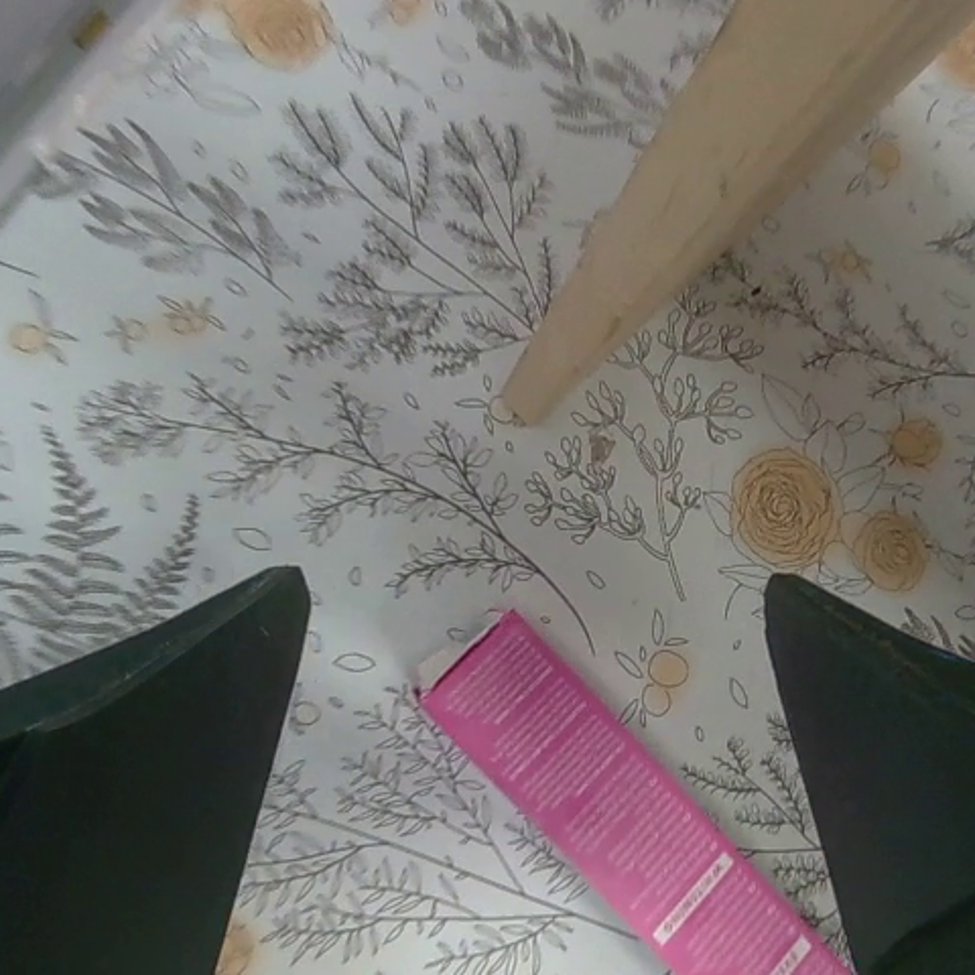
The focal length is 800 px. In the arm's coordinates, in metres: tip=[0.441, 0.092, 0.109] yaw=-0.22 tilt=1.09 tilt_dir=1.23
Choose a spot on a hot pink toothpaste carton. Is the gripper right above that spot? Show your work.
Hot pink toothpaste carton: pixel (500, 691)
Spot straight below the gripper: (466, 615)
Error right in the picture ~ 0.005 m
Error up in the picture ~ -0.020 m
Picture right, in the arm's axes = (cos(yaw), sin(yaw)) = (cos(-0.22), sin(-0.22)) = (0.976, -0.218)
Picture up, in the arm's axes = (-sin(yaw), cos(yaw)) = (0.218, 0.976)
Move = error right * picture right + error up * picture up = 0.005 * (0.976, -0.218) + (-0.020) * (0.218, 0.976) = (0.001, -0.021) m
Target = tip + move = (0.441, 0.092) + (0.001, -0.021) = (0.442, 0.071) m
Length of the move = sqrt(0.001**2 + (-0.021)**2) = 0.021 m
Lined up (within 0.02 m)? 0.021 >= 0.02, so no
